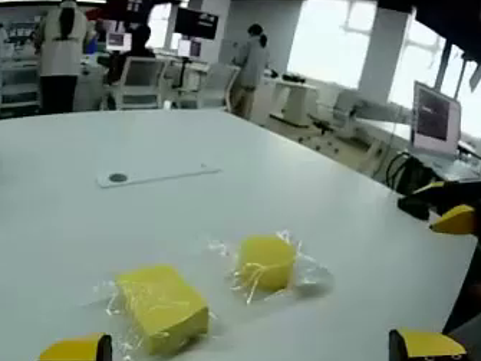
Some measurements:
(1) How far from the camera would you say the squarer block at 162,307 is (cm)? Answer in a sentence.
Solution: The squarer block at 162,307 sits 27.1 cm from the camera.
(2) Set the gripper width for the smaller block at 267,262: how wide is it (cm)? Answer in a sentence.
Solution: For the smaller block at 267,262, the width is 7.5 cm.
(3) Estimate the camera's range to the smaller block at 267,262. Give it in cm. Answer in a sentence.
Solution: The smaller block at 267,262 is at a depth of 37.5 cm.
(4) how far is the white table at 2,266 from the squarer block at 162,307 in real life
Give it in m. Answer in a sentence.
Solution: A string stretched from the squarer block at 162,307 to the white table at 2,266 would measure 0.237 m.
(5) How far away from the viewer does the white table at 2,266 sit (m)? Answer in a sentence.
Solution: Relative to the camera, the white table at 2,266 sits at a depth of 0.284 m.
